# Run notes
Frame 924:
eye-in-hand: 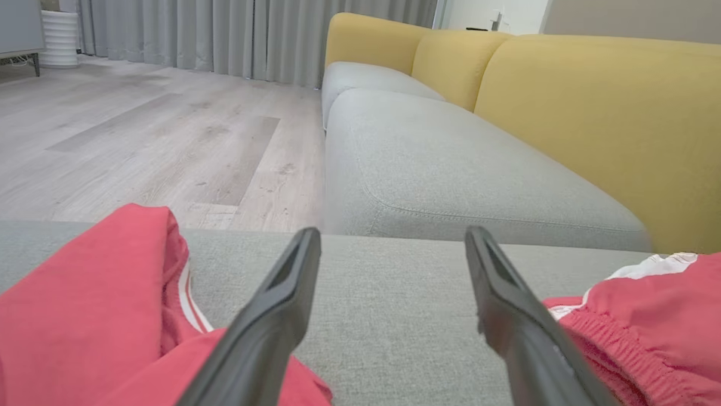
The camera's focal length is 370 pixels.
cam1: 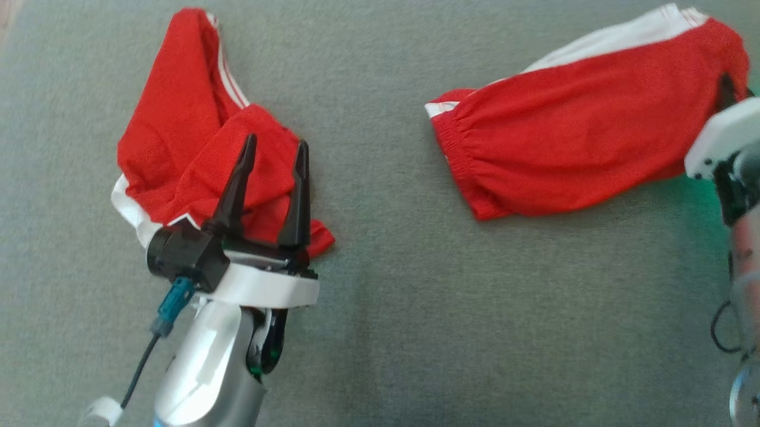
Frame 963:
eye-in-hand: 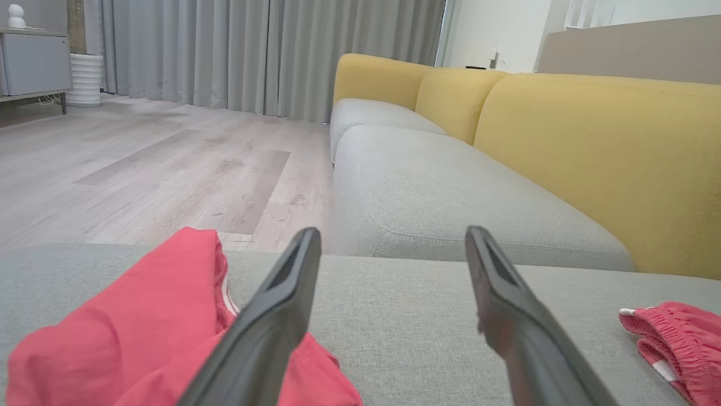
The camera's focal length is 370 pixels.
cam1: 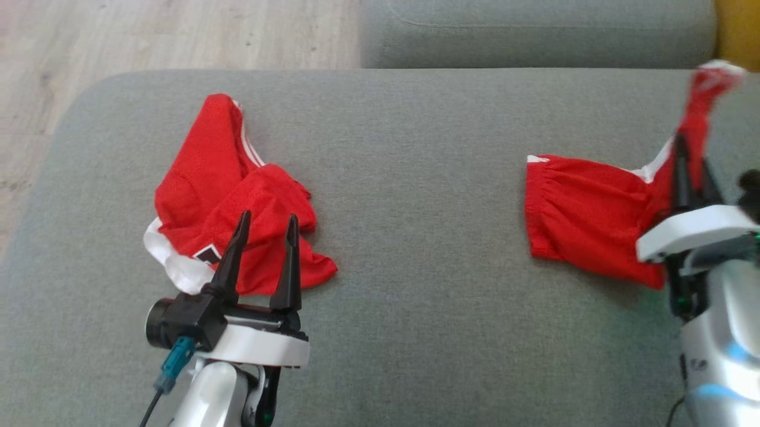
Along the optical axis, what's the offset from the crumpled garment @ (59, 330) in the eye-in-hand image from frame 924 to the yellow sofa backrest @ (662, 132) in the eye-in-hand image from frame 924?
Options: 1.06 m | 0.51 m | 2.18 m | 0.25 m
0.51 m

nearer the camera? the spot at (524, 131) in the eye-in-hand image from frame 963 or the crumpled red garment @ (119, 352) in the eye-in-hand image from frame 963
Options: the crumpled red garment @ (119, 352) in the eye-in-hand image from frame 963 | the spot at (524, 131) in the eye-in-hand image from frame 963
the crumpled red garment @ (119, 352) in the eye-in-hand image from frame 963

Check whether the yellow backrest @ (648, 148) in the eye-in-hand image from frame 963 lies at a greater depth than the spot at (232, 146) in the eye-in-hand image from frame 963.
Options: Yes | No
No

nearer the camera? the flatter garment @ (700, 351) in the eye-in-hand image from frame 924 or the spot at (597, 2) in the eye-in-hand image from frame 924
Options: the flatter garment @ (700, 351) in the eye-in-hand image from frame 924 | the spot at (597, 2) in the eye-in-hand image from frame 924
the flatter garment @ (700, 351) in the eye-in-hand image from frame 924

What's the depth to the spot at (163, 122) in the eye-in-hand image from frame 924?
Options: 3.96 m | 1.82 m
1.82 m

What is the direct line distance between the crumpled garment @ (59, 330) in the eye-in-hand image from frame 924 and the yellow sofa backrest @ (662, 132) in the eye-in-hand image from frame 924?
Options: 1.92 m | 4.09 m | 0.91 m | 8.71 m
0.91 m

